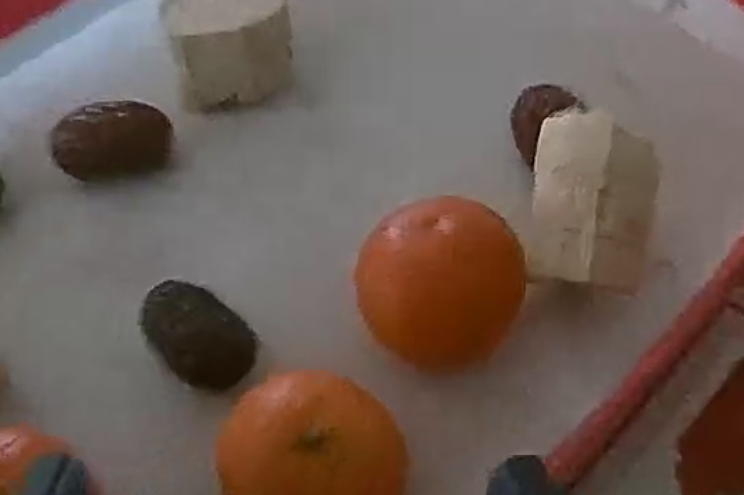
Prompt: Estimate the orange at pixel [441, 275]'s real width, not how big it looks in the image. Answer in cm. Format: JSON
Response: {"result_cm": 3.4}

Prompt: Camera distance of the orange at pixel [441, 275] (cm)? Format: JSON
Response: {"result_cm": 16.3}

